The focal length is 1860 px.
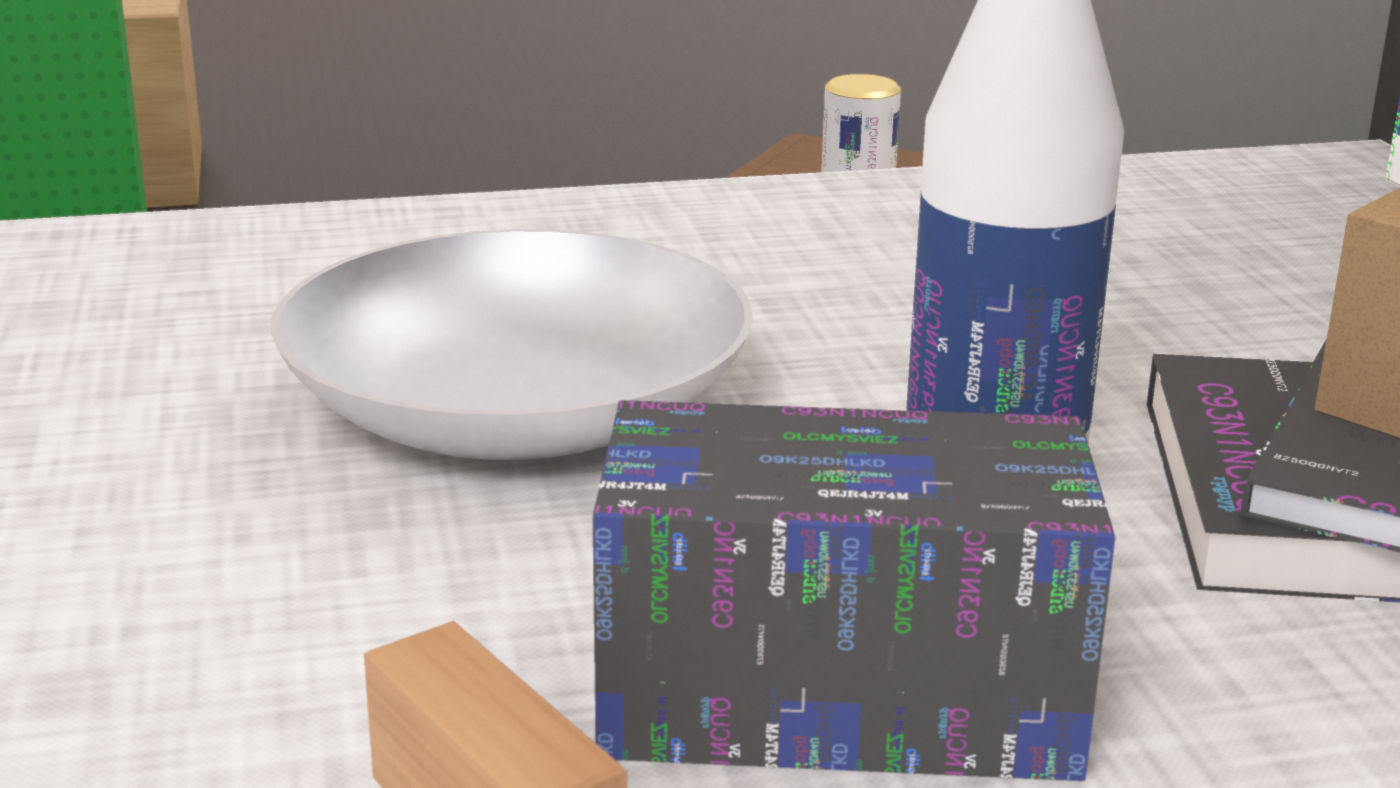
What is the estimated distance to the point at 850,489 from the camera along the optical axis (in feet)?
1.584

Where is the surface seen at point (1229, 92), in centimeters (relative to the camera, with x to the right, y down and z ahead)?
(109.8, -62.5, 385.2)

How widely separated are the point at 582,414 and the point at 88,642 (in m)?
0.169

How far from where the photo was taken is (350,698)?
52.7cm

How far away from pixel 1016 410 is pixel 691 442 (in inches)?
4.83

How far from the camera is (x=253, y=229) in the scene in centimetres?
87.3

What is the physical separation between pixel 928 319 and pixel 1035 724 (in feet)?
0.476

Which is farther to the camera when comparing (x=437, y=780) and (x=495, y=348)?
(x=495, y=348)

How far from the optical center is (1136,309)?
0.798 m

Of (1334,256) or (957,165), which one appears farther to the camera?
(1334,256)

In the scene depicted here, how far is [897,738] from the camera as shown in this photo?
493mm

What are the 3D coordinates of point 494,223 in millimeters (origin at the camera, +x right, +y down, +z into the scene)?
(-98, -81, 885)

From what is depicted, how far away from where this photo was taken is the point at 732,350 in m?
0.653

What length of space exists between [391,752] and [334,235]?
43.4 cm

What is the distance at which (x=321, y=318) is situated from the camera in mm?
706

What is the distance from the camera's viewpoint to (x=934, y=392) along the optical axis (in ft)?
1.926

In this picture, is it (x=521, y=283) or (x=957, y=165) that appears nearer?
(x=957, y=165)

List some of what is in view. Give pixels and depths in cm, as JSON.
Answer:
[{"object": "bowl", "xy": [509, 338], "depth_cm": 74.4}]
